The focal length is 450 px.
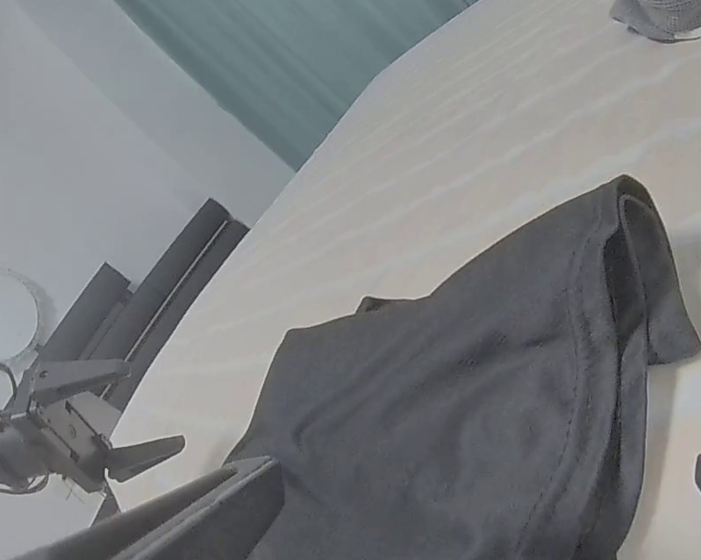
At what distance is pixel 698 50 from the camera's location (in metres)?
0.217

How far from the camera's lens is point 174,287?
2.427 m

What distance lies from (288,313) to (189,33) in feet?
7.858

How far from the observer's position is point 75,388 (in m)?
0.303

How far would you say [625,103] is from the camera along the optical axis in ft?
0.817

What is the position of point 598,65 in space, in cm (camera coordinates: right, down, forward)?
(19.9, -17.9, 31.2)

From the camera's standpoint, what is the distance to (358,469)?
0.701ft

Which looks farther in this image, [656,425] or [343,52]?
[343,52]

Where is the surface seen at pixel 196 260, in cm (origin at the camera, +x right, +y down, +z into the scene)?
(-84.1, -9.5, 251.1)

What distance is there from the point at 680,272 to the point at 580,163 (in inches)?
4.90

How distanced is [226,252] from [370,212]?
220.8cm

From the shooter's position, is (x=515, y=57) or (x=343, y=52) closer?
(x=515, y=57)

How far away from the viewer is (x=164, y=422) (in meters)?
0.656

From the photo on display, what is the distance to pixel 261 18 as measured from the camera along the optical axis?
2.022m

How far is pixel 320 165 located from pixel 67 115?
196.8 cm

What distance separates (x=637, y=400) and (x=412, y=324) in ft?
0.418

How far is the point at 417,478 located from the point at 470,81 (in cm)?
54.5

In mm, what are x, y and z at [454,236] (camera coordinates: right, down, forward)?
(75, -32, 325)

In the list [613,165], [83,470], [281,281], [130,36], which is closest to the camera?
[613,165]

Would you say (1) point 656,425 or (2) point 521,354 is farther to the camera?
(2) point 521,354

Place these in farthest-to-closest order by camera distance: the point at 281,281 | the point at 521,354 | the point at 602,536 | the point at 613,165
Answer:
1. the point at 281,281
2. the point at 613,165
3. the point at 521,354
4. the point at 602,536

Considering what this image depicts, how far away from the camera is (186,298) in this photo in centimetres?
244.3

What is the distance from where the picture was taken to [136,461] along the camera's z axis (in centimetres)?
37.3
